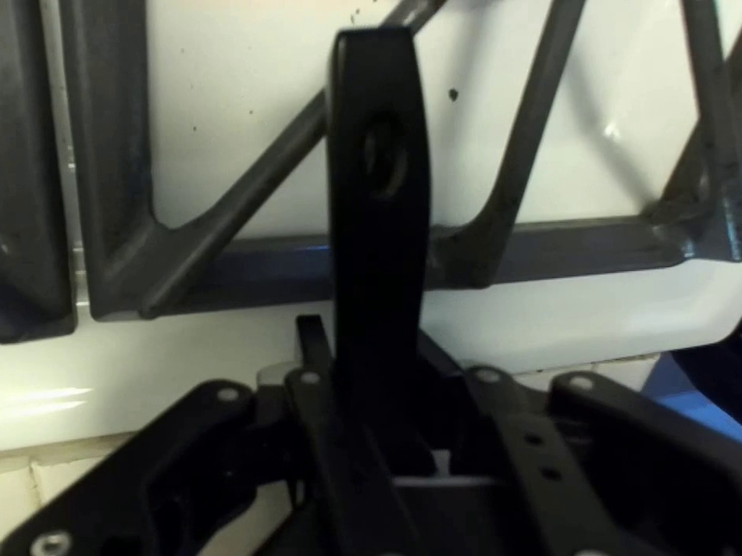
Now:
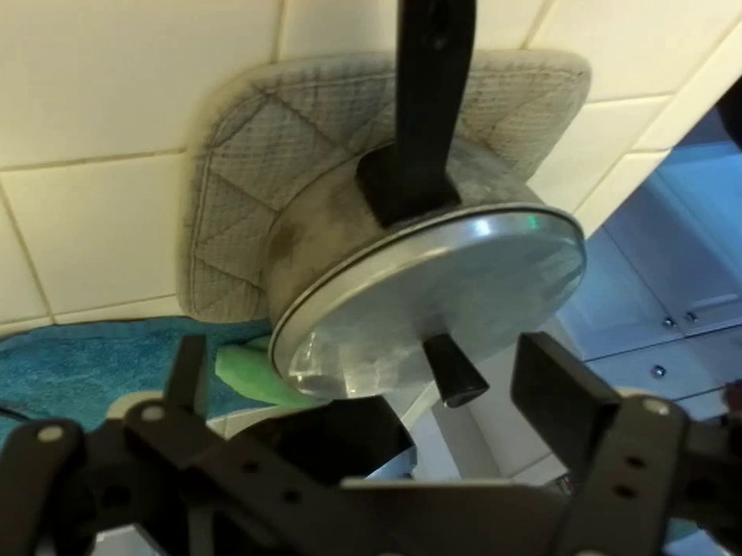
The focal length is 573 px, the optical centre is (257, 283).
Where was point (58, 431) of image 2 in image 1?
on the gripper
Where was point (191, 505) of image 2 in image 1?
on the gripper
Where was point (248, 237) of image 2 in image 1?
out of view
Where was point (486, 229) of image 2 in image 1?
out of view
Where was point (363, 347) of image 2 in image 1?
out of view
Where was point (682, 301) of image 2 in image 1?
out of view
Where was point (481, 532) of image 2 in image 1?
on the gripper
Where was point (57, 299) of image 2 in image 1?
out of view
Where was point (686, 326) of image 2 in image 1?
out of view
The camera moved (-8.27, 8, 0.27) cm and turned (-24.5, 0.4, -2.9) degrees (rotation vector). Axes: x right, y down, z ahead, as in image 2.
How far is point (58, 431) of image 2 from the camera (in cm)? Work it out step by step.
Same point in image 1: it moves with the camera, so can't triangulate
Depth ≈ 10.7 cm
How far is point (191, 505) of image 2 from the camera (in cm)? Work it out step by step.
Same point in image 1: it moves with the camera, so can't triangulate
Depth ≈ 9.6 cm
